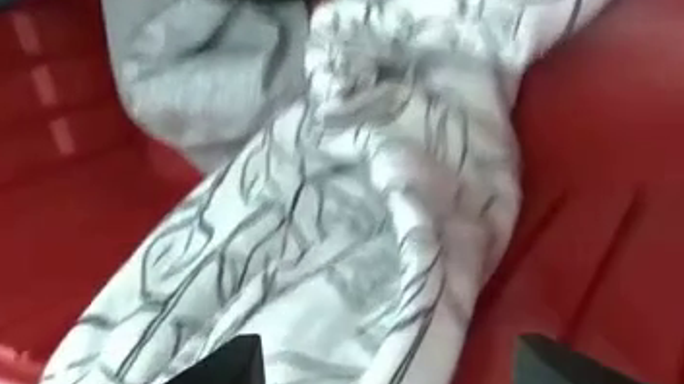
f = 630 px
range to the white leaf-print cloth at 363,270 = 7.4 inches
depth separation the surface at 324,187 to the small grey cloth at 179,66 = 3.7 inches
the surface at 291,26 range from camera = 12.5 inches
